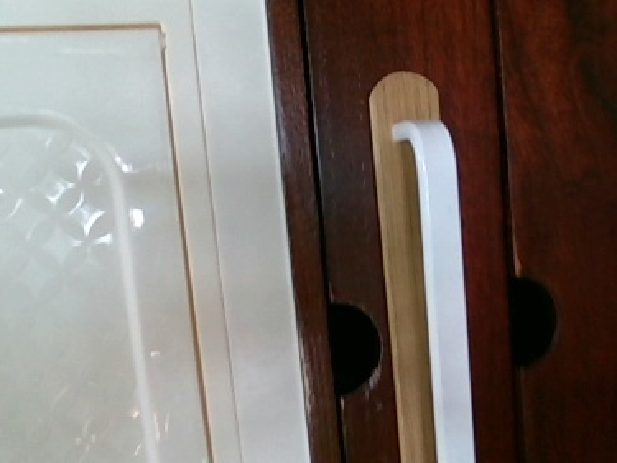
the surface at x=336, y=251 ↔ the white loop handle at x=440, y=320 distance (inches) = 2.0
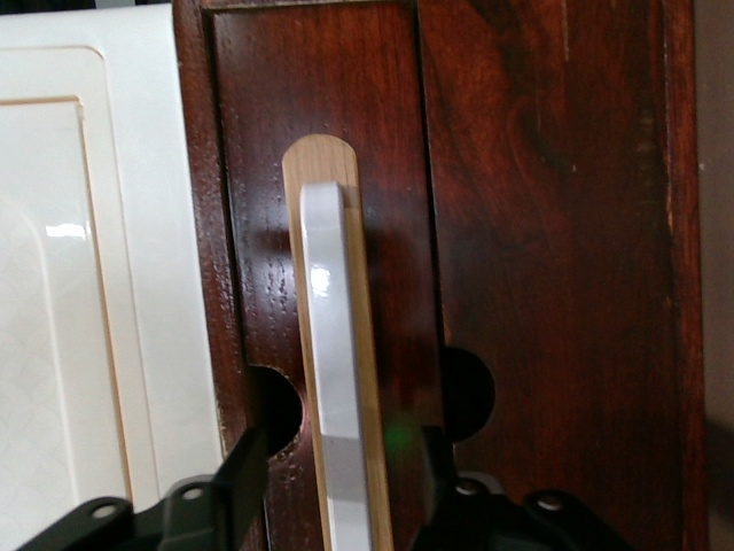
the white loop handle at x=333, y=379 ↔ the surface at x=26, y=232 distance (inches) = 5.4
